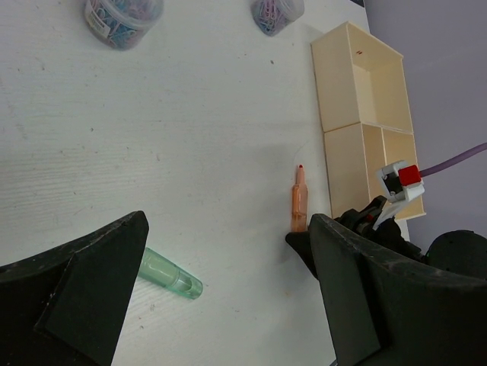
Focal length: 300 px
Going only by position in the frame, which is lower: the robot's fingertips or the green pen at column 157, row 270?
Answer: the green pen at column 157, row 270
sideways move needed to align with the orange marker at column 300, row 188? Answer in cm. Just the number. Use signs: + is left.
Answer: -9.7
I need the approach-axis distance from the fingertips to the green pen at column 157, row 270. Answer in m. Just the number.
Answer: 0.038
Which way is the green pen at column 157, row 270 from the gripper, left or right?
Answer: left
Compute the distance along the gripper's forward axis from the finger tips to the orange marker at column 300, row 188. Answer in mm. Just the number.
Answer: 200
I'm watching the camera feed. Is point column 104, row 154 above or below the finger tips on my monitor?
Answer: above
